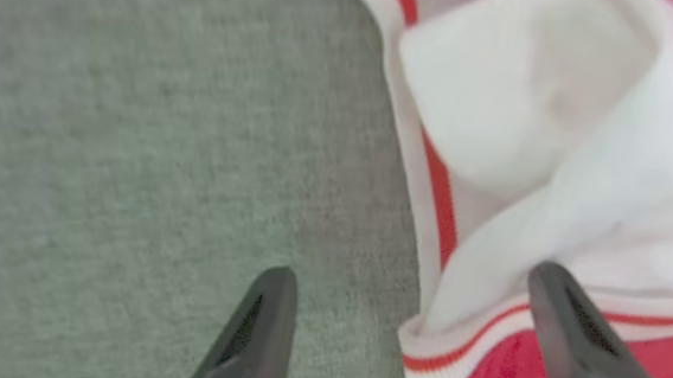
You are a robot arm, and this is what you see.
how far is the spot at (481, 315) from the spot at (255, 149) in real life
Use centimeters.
About 5.3 cm apart.
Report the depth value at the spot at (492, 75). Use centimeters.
It's roughly 9.0 cm from the lens.
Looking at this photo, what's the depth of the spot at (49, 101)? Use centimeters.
It's roughly 10.9 cm from the lens.
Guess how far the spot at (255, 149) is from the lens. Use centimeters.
Depth: 11.3 cm.
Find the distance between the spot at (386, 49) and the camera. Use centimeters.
Its depth is about 10.3 cm.
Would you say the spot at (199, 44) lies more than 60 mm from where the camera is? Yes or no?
Yes.
